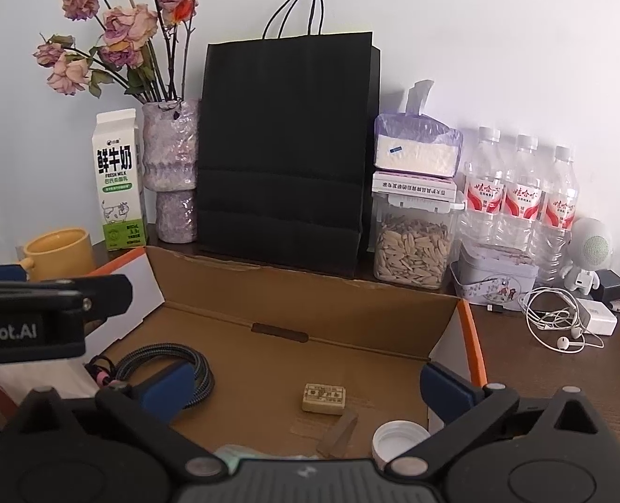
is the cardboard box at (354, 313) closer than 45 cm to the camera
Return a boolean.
true
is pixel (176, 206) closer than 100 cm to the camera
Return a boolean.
true
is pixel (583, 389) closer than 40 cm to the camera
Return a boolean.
true
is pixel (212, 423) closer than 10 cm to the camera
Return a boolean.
false
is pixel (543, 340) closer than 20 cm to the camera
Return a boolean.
false
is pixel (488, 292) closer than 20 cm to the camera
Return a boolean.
false
